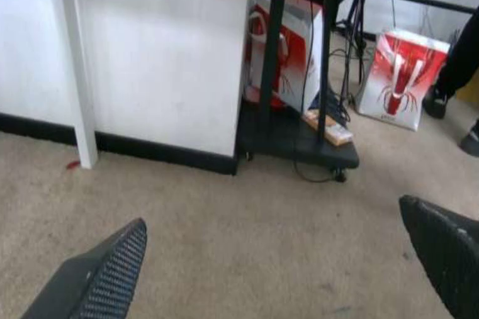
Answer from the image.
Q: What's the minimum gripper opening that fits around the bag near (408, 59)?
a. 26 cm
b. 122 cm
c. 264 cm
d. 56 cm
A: a
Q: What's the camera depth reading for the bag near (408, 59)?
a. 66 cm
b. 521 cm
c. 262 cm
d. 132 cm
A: d
